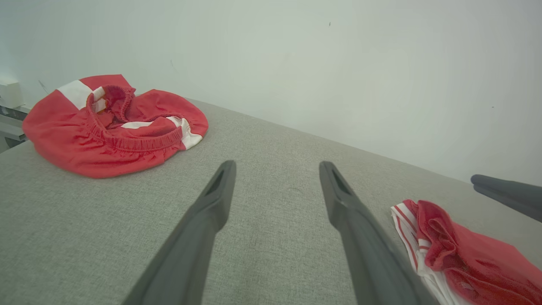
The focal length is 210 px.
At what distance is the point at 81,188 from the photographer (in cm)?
20.7

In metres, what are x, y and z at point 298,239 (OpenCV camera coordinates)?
(0.030, 0.095, 0.222)

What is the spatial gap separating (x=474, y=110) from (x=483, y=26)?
0.237 meters

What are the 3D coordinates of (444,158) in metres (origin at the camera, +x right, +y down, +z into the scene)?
(0.607, 0.019, 0.704)

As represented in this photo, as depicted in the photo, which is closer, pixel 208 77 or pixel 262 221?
pixel 262 221

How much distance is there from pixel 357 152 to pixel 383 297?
0.451 m

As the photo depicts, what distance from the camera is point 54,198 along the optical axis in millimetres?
191

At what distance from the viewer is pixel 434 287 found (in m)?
0.197

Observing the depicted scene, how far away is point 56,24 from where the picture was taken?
1.842 feet

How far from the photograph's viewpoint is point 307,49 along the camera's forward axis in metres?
0.578

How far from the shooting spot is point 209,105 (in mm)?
484

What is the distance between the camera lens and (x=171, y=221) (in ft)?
0.665

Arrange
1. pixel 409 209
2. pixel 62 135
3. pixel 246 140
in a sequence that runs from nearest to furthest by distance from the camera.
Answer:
pixel 62 135 → pixel 409 209 → pixel 246 140

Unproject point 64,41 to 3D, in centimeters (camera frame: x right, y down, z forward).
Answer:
(-61.4, -33.1, 58.2)

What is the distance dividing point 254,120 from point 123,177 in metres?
0.287

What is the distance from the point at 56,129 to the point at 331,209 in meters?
0.313

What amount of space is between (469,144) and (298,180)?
0.743 m

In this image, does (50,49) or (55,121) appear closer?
(55,121)

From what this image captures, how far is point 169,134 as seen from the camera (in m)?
0.267

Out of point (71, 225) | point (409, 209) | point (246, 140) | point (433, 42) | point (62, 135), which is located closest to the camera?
point (71, 225)

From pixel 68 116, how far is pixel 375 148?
76.5 cm

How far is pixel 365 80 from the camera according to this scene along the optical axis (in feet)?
1.991

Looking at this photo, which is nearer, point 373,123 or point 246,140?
point 246,140
